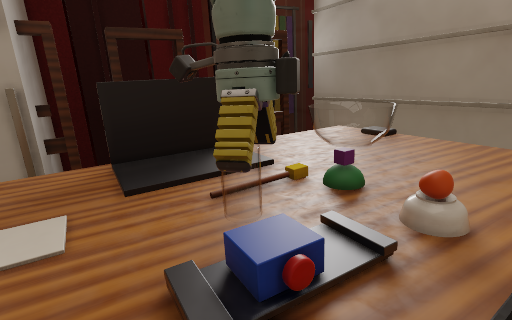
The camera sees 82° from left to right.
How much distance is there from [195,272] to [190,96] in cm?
78.4

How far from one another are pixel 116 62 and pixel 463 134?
81.00 inches

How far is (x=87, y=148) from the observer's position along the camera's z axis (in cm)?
235.0

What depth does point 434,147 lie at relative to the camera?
40.78 inches

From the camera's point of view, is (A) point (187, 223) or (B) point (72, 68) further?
(B) point (72, 68)

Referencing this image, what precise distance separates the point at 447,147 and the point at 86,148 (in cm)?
239.5

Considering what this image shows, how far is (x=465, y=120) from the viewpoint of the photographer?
1693mm

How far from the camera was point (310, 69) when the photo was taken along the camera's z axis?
328.1 cm

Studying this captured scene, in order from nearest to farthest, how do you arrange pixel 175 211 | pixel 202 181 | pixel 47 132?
pixel 175 211 < pixel 202 181 < pixel 47 132

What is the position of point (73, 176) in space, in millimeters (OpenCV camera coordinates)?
(-568, 51, 925)

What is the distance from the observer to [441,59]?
1745mm

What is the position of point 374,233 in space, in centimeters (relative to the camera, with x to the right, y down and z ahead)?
(17.8, 11.0, 44.6)

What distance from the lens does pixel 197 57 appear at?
8.679 feet

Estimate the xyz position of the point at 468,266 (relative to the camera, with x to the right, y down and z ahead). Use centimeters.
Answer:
(29.1, 14.6, 40.7)

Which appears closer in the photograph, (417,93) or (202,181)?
(202,181)

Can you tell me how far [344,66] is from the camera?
2.37m

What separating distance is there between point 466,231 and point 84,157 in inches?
99.54

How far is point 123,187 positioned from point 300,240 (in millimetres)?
541

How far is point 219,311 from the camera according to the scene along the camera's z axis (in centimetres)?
31.2

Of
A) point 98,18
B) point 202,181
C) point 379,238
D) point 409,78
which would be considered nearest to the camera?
point 379,238

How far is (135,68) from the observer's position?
2.41 m

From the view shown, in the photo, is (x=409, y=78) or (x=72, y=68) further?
(x=72, y=68)

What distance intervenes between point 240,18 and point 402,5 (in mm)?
2044
